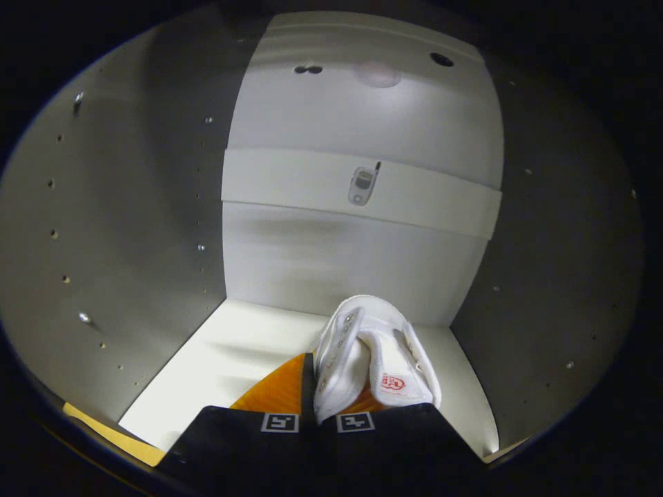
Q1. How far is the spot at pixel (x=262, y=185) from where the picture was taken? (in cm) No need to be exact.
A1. 25 cm

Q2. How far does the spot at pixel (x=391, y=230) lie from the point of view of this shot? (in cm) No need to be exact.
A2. 26 cm

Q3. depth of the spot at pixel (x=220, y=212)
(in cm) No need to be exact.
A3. 26 cm

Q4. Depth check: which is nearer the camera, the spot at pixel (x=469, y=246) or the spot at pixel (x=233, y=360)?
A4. The spot at pixel (x=233, y=360)

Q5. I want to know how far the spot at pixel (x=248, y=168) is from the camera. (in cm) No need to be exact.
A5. 24 cm

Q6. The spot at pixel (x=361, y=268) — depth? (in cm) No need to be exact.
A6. 28 cm

